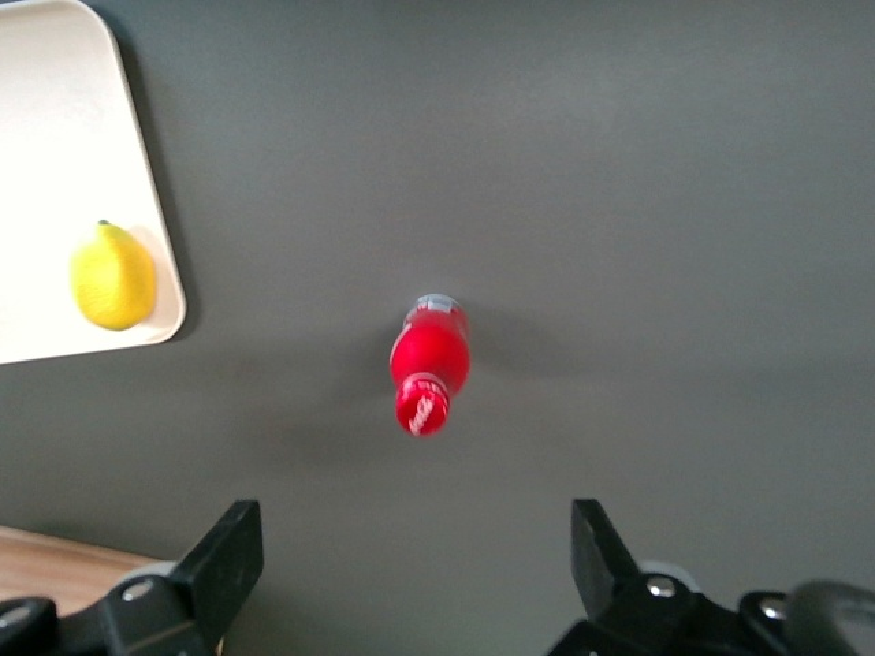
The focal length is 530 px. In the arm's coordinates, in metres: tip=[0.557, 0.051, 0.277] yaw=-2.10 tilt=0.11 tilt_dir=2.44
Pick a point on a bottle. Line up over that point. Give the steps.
Bottle: at (429, 361)
Spot straight below the gripper: (430, 376)
Offset right in the picture ~ -0.001 m
Offset up in the picture ~ 0.002 m
Picture right, in the arm's axes = (cos(yaw), sin(yaw)) = (cos(-2.10), sin(-2.10)) = (-0.505, -0.863)
Picture up, in the arm's axes = (-sin(yaw), cos(yaw)) = (0.863, -0.505)
Move = offset right * picture right + offset up * picture up = -0.001 * (-0.505, -0.863) + 0.002 * (0.863, -0.505) = (0.002, 0.000) m
New position = tip + move = (0.557, 0.051) + (0.002, 0.000) = (0.559, 0.051) m
Distance to move = sqrt(0.002**2 + 0.000**2) = 0.002 m
Lined up before moving (within 0.02 m)? 0.002 < 0.02, so yes
